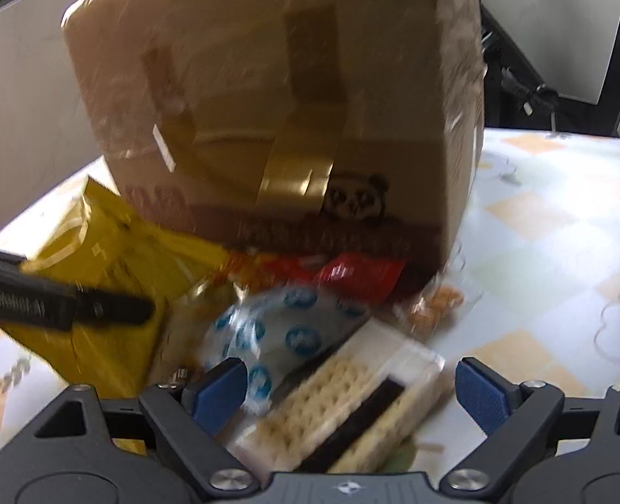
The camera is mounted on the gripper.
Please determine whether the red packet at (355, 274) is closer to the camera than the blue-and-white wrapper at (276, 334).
no

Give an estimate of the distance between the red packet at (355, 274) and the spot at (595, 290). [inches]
5.6 in

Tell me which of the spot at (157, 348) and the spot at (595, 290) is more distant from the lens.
the spot at (157, 348)

